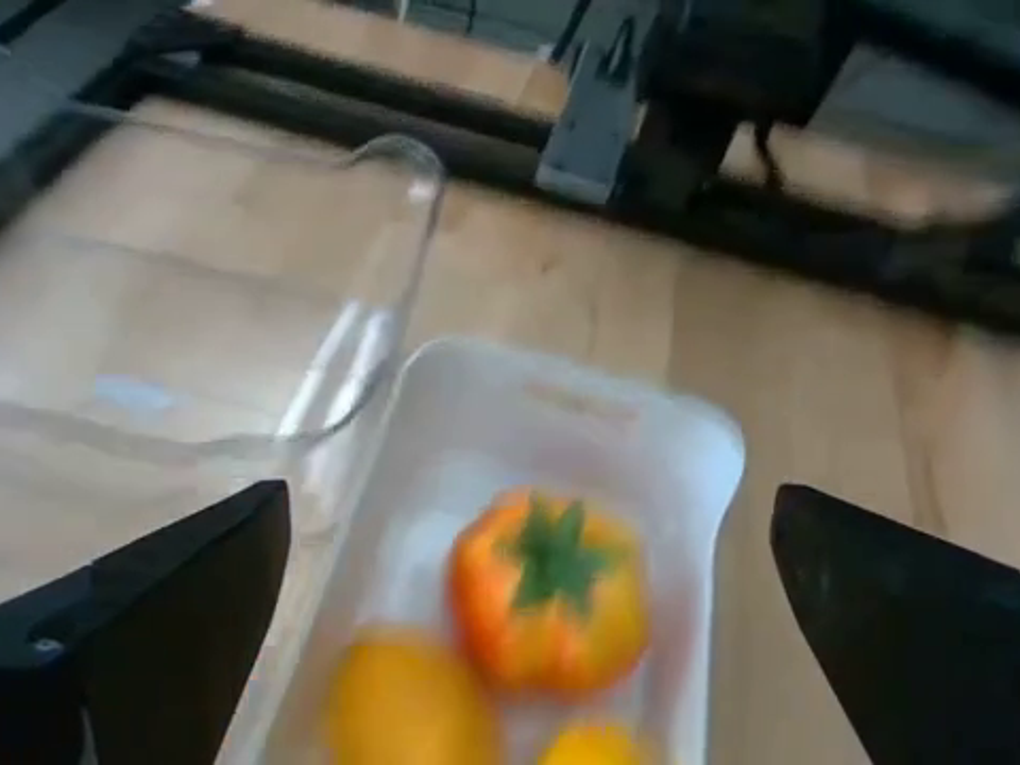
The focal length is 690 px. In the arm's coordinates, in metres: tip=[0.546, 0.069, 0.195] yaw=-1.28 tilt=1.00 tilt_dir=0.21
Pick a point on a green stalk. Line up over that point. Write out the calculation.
Green stalk: at (549, 589)
Where the gripper would land: (455, 715)
Error right in the picture ≈ 0.032 m
Error up in the picture ≈ 0.041 m
Picture right, in the arm's axes = (cos(yaw), sin(yaw)) = (cos(-1.28), sin(-1.28)) = (0.287, -0.958)
Picture up, in the arm's axes = (-sin(yaw), cos(yaw)) = (0.958, 0.287)
Move = error right · picture right + error up · picture up = 0.032 · (0.287, -0.958) + 0.041 · (0.958, 0.287) = (0.048, -0.019) m
New position = tip + move = (0.546, 0.069) + (0.048, -0.019) = (0.594, 0.050) m
Distance to move = √(0.048² + (-0.019)²) = 0.052 m
Lined up to begin with (within 0.02 m)? 0.052 ≥ 0.02, so no
